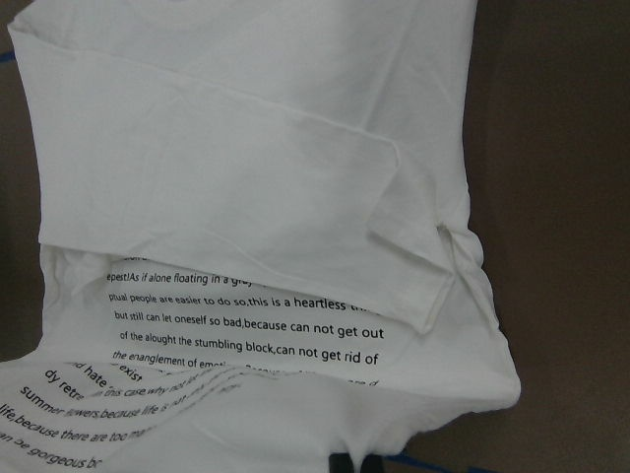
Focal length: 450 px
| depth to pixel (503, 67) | 318 mm |
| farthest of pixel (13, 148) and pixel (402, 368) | Pixel (13, 148) |
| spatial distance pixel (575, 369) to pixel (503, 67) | 218 mm |
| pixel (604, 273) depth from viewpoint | 308 mm |
